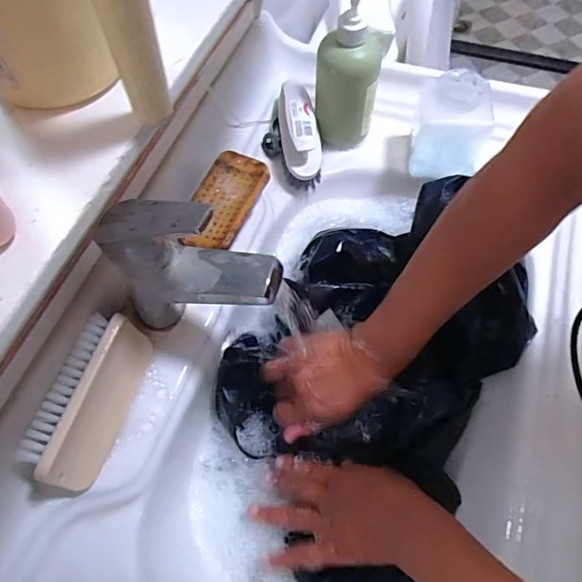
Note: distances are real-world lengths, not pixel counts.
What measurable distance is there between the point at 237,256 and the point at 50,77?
0.195m

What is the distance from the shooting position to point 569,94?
309 mm

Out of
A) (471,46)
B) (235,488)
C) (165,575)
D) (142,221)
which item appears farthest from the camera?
(471,46)

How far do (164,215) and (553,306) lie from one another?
384 millimetres

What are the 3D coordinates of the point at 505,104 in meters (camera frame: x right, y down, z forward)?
(0.264, -0.229, 0.603)

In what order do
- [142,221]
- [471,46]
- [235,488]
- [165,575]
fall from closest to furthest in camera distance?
[142,221]
[165,575]
[235,488]
[471,46]

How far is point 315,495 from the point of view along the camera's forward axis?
0.461 m

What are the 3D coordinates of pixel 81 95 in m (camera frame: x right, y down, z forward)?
(-0.097, -0.091, 0.228)

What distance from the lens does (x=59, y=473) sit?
0.377 meters

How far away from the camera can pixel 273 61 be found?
60.6 centimetres

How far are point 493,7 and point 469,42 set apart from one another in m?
0.323

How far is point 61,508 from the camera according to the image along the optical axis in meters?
0.402

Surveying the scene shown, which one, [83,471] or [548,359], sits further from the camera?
[548,359]

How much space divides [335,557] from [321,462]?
0.089 metres

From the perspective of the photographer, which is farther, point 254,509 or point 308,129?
point 308,129

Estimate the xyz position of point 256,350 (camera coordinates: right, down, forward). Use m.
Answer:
(-0.037, 0.063, 0.524)

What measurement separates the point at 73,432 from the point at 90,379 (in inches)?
1.68

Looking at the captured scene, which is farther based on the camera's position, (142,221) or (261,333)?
(261,333)

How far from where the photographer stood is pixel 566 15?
2.121 meters

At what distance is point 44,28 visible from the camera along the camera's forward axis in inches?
7.72

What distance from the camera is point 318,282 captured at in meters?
0.539

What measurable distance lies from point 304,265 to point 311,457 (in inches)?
8.45

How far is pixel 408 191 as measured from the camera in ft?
2.009
